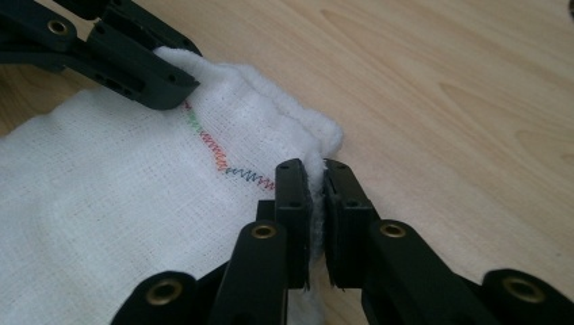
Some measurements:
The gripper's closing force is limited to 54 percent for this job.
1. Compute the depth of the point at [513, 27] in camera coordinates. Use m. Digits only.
0.156
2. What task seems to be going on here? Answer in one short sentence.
Two robot grippers seem to be handling a white cloth, perhaps to fold it.
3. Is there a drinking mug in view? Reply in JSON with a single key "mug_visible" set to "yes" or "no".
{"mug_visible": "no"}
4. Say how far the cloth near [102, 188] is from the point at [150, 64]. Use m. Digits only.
0.050
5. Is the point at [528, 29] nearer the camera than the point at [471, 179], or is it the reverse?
point at [471, 179]
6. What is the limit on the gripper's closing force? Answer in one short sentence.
The closing force is limited to 54 percent.
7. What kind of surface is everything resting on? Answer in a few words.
A light wood-grain surface
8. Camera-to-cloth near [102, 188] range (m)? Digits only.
0.095
